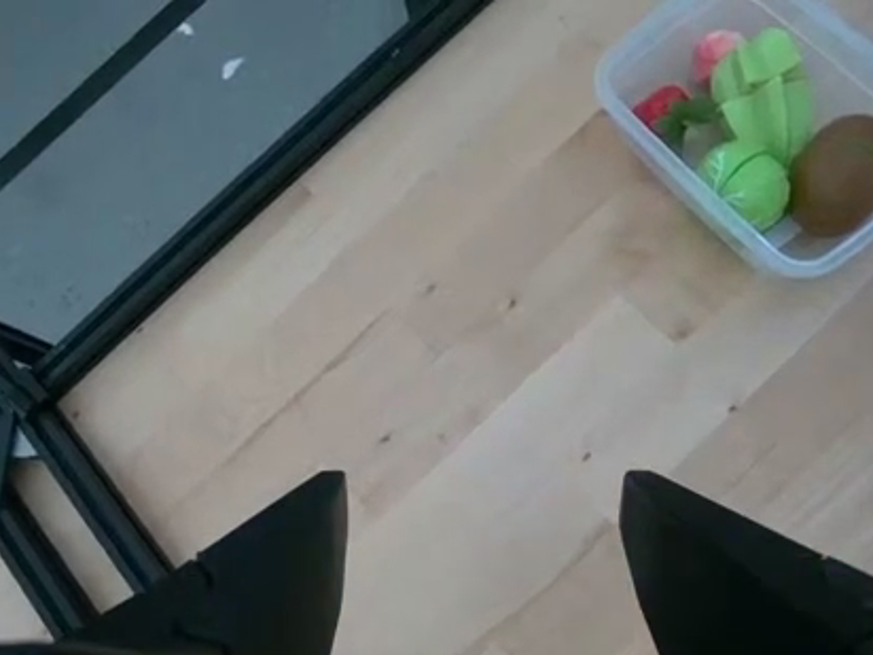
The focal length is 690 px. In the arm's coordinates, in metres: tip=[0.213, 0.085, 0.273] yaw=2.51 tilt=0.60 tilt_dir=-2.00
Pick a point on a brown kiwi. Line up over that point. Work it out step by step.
Brown kiwi: pixel (848, 162)
Spot straight below the gripper: (519, 543)
Gap right in the picture ≈ 0.176 m
Gap up in the picture ≈ 0.190 m
Picture right, in the arm's axes = (cos(yaw), sin(yaw)) = (cos(2.51), sin(2.51)) = (-0.807, 0.590)
Picture up, in the arm's axes = (-sin(yaw), cos(yaw)) = (-0.590, -0.807)
Move = gap right × picture right + gap up × picture up = 0.176 × (-0.807, 0.590) + 0.190 × (-0.590, -0.807) = (-0.254, -0.049) m
Goal = tip + move = (0.213, 0.085) + (-0.254, -0.049) = (-0.041, 0.036) m
Distance to move = √((-0.254)² + (-0.049)²) = 0.259 m
Lined up before moving (within 0.02 m)? 0.259 ≥ 0.02, so no
